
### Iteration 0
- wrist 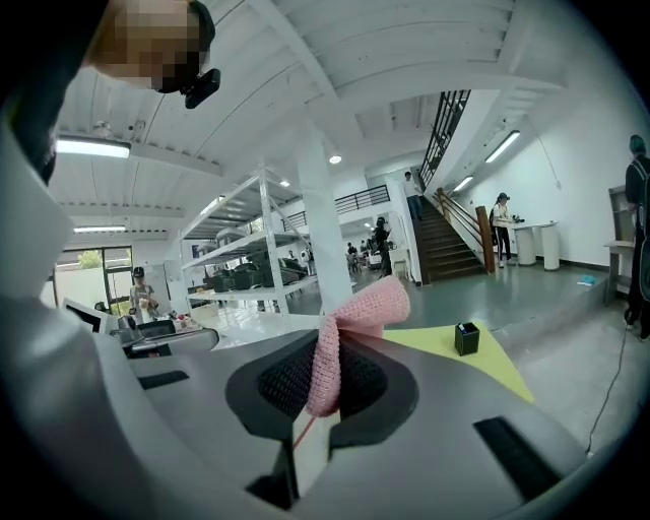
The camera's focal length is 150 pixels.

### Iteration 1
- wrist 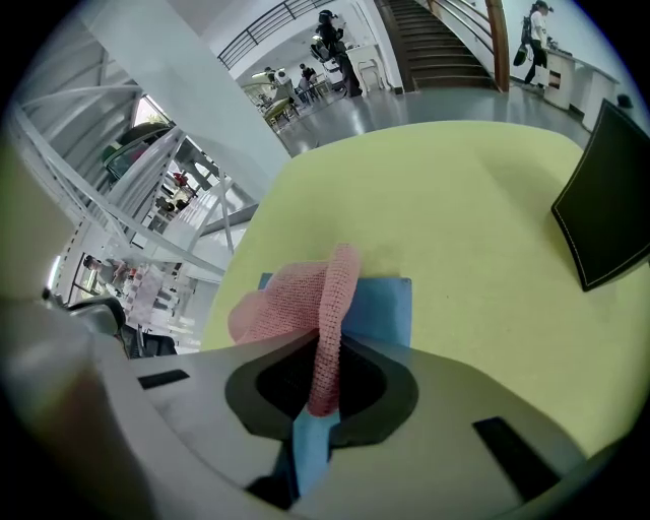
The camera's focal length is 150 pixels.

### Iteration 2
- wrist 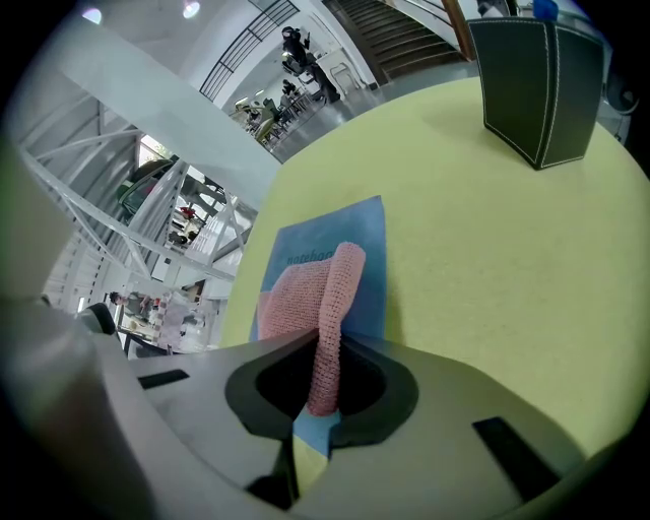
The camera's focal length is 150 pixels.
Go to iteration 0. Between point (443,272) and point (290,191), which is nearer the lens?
point (290,191)

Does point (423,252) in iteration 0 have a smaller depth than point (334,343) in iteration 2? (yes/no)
no

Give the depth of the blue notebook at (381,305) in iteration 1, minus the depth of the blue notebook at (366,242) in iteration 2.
-0.02 meters

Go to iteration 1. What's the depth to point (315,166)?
around 0.25 meters

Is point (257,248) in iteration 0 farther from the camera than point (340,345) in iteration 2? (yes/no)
yes

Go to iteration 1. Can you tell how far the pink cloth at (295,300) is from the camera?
around 0.11 meters

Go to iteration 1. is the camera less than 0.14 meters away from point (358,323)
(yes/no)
yes

